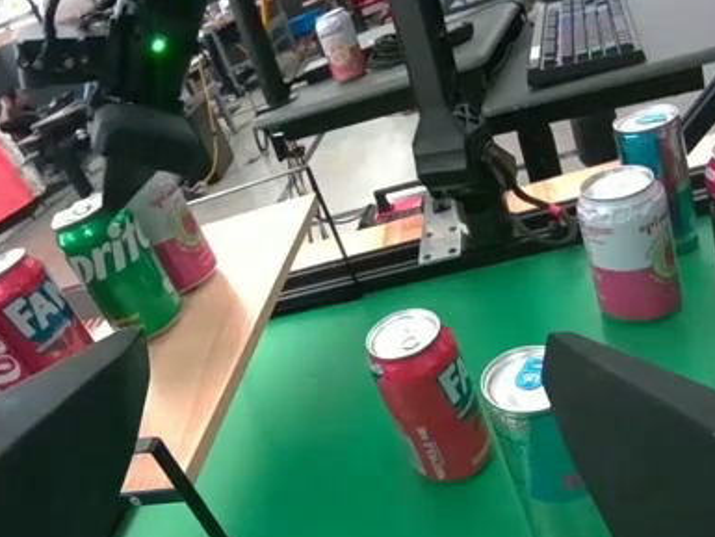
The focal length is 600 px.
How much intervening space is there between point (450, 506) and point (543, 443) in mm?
149

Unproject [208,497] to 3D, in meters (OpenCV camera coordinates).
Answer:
(-0.136, 0.207, 0.540)

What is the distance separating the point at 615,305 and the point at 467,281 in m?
0.182

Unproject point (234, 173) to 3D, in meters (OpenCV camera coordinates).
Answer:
(-0.885, -0.679, 4.237)

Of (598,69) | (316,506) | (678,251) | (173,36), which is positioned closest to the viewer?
(173,36)

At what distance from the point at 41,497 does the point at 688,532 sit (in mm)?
79

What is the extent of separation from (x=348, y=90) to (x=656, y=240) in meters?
0.716

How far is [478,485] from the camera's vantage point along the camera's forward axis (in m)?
0.456

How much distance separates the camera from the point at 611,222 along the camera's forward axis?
49.7cm

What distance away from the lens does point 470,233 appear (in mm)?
711

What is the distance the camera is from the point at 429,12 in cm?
59.4

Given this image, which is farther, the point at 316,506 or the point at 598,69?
the point at 598,69

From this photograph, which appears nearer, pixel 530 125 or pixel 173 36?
pixel 173 36

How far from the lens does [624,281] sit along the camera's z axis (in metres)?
0.523

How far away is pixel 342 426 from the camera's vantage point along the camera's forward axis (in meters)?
0.561

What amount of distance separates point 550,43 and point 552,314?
61.8 centimetres

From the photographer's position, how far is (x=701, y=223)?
0.629 metres

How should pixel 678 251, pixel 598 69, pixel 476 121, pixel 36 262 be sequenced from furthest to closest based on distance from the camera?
pixel 598 69 → pixel 476 121 → pixel 678 251 → pixel 36 262

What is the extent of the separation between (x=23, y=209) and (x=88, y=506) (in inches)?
240.36

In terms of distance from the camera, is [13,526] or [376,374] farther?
[376,374]

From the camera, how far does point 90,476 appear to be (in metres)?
0.081

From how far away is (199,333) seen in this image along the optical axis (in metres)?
0.484

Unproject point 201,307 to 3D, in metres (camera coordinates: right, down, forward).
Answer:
(-0.139, 0.035, 0.524)
